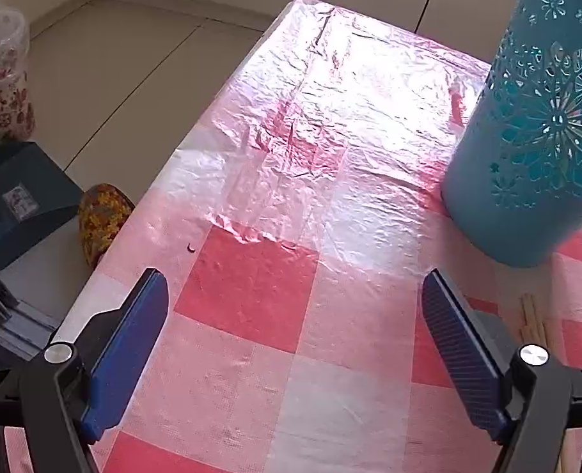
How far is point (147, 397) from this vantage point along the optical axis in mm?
135

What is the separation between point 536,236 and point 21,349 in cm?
65.1

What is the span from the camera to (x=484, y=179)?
0.668 feet

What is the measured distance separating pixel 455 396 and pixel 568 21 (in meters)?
0.18

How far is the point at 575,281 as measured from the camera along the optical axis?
0.744ft

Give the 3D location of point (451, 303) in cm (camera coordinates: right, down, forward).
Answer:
(4.3, 1.9, 9.9)

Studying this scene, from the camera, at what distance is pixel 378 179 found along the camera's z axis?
0.792 ft

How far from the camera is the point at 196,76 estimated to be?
97.5 cm

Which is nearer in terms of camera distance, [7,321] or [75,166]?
[7,321]

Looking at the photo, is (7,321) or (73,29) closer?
(7,321)

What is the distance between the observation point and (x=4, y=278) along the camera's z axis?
1.771 ft

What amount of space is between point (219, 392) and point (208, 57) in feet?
3.55

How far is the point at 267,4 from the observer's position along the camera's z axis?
3.520 ft

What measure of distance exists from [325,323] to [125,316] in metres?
0.10

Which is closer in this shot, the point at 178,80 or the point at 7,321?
the point at 7,321

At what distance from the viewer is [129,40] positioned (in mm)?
1010

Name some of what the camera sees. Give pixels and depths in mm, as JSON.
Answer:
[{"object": "tabletop", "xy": [270, 298], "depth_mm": 176}]

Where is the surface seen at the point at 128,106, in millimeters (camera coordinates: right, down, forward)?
(-394, -302, 854)
